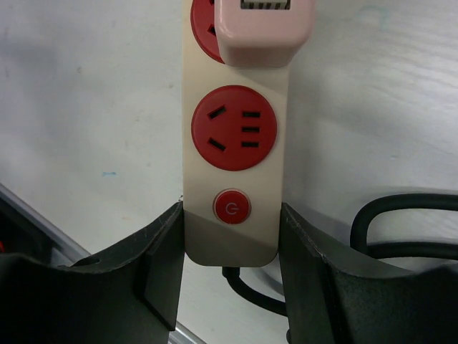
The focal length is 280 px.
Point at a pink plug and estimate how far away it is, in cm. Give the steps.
Location: (261, 29)
Edge pixels: (216, 34), (308, 34)
Size in pixels = 308 − 216 = 92 px
Physical size ≈ 2.9 cm
Depth = focal length × physical size / size in pixels = 280 × 2.9 / 92 = 8.8 cm
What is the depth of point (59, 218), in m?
0.259
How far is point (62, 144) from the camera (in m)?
0.236
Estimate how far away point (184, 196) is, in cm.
13.5
